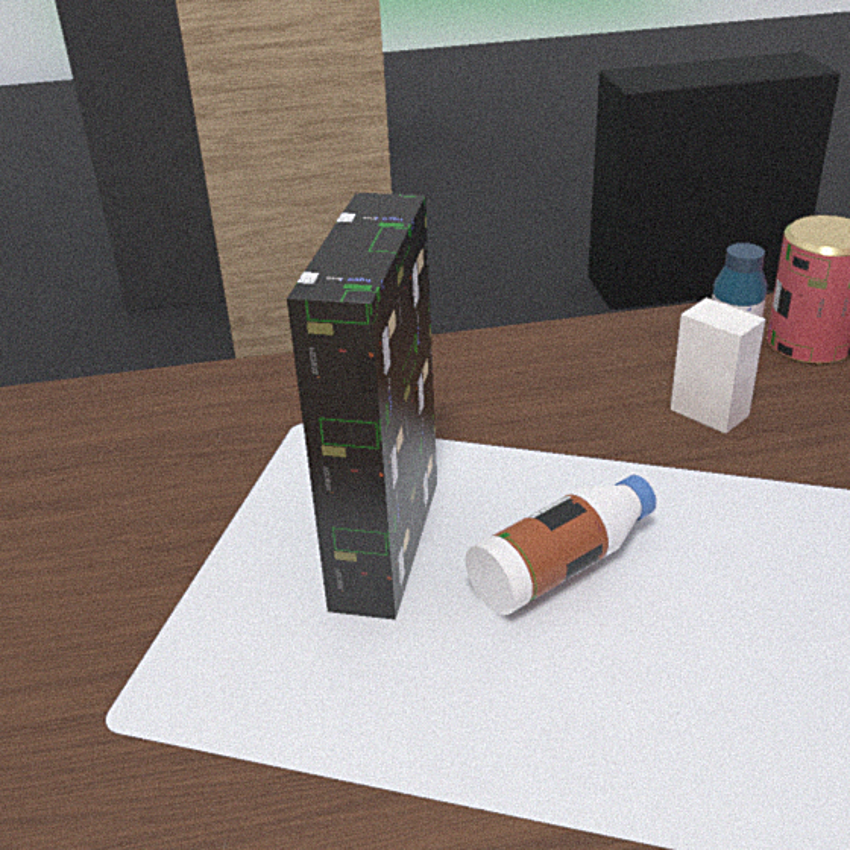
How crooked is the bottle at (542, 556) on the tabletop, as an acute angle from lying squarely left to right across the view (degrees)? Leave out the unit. 37
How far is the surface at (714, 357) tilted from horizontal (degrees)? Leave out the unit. 90
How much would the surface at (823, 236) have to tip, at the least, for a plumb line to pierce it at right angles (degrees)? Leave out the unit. 0
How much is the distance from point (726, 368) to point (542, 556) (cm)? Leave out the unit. 24.6
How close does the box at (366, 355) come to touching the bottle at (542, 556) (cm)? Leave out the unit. 4.0
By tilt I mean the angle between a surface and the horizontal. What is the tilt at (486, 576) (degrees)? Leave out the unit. 90
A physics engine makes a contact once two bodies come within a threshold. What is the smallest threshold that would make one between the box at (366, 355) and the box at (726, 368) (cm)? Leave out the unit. 21.3
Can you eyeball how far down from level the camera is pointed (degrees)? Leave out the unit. 35
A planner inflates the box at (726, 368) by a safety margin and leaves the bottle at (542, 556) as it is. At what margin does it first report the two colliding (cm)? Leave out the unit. 13.2
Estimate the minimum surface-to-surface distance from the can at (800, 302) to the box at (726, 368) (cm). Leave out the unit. 9.7
